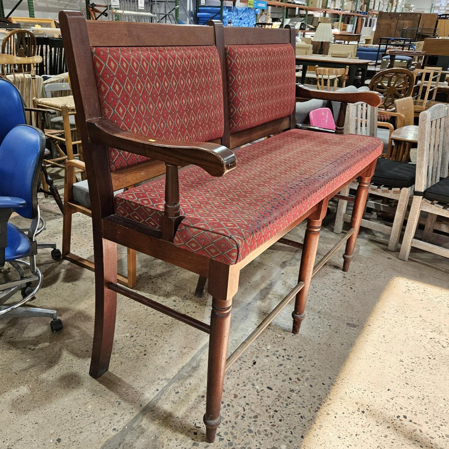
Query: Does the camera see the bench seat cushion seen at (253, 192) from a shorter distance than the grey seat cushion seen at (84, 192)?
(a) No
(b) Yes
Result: b
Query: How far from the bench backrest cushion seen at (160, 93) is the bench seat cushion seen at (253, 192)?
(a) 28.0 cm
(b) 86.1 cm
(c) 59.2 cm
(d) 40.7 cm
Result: c
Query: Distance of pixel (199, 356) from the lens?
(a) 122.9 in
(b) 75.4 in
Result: a
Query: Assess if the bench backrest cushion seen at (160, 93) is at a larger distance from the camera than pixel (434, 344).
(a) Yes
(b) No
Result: b
